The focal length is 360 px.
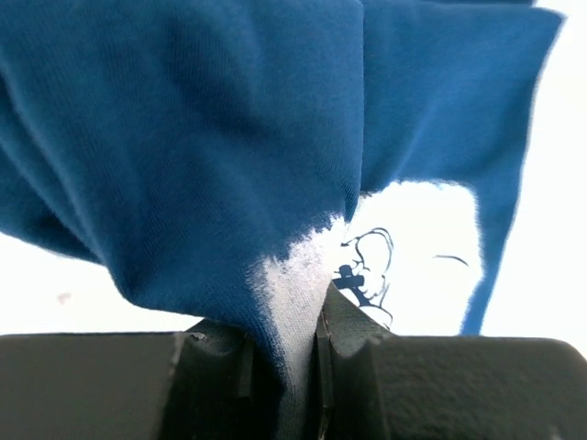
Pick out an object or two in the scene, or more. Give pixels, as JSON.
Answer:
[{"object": "navy t-shirt", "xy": [183, 137]}]

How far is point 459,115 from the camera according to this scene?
0.18m

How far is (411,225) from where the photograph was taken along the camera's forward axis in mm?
191

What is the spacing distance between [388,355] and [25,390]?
0.04 meters

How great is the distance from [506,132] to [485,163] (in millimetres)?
19

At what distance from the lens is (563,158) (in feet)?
0.64

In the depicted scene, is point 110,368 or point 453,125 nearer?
point 110,368

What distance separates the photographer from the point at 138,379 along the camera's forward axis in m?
0.04

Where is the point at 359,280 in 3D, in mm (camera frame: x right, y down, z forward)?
(37, 30, 183)

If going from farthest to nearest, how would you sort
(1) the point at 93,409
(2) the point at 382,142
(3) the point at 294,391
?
(2) the point at 382,142 → (3) the point at 294,391 → (1) the point at 93,409

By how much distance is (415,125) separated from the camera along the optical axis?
176 mm

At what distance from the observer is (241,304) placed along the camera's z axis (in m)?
0.08

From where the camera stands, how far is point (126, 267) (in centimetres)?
10.0

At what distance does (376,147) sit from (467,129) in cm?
4.9

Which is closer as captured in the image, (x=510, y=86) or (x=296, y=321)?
(x=296, y=321)

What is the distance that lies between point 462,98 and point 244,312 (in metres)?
0.16

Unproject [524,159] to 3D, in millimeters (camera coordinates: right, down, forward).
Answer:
(127, -31, 193)

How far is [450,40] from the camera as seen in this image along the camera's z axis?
0.17 meters
